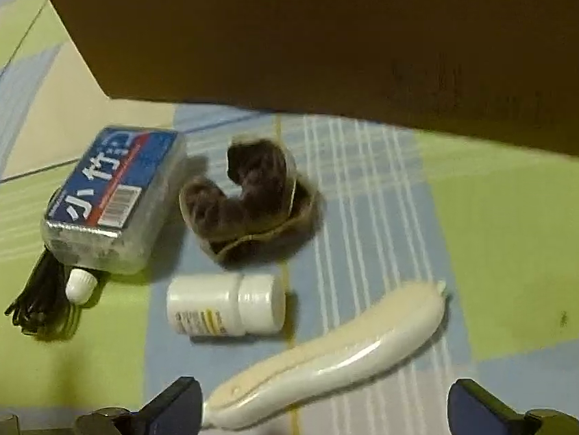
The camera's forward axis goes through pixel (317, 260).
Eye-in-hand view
[request] The camera defines the axes x right, y down, z forward. What's the position of the small white bottle relative to it in cm?
[reply] (-3.7, 1.6, 20.0)
[request] Give the 3D coordinates of the long white packet relative to the camera origin, in cm, with the axis convention x right, y down, z forward.
[reply] (0.5, 3.5, 19.3)
[request] Write the position of the dark brown scrunchie relative to the camera as x, y, z, in cm, using the axes x right, y down, z forward.
[reply] (-3.1, -2.7, 21.4)
